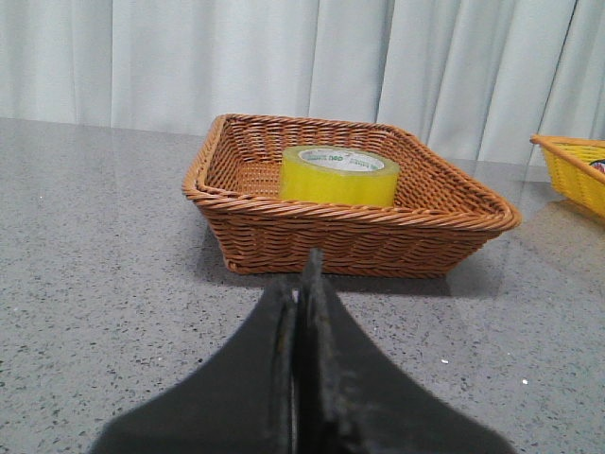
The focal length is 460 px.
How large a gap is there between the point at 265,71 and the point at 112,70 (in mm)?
234

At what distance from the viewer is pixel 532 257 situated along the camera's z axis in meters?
0.429

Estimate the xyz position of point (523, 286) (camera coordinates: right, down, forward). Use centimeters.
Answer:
(17.5, 6.4, 37.1)

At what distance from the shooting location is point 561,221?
53.0 centimetres

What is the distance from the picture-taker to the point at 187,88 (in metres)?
0.737

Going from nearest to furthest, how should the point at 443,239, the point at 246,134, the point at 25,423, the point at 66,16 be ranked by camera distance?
the point at 25,423, the point at 443,239, the point at 246,134, the point at 66,16

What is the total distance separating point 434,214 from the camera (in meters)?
0.314

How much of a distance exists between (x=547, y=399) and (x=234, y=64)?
2.059 ft

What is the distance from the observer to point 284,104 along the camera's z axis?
2.491 feet

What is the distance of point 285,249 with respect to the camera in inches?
12.64

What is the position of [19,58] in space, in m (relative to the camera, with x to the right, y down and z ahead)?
(-0.426, -0.222, 0.701)

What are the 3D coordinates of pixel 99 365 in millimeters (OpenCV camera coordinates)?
(-104, 81, 238)

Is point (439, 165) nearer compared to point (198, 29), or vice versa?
point (439, 165)

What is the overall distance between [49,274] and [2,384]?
10.6 cm

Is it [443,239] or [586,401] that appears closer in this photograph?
[586,401]

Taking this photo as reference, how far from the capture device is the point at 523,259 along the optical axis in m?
0.422

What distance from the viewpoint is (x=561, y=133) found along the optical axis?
0.816 metres

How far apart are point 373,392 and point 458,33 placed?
0.765 m

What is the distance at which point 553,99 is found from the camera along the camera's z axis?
0.786 m

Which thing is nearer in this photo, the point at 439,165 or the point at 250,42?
the point at 439,165

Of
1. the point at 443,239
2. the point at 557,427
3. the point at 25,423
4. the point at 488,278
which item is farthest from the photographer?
the point at 488,278

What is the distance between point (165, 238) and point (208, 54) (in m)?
0.429

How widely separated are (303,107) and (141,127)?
0.265 meters
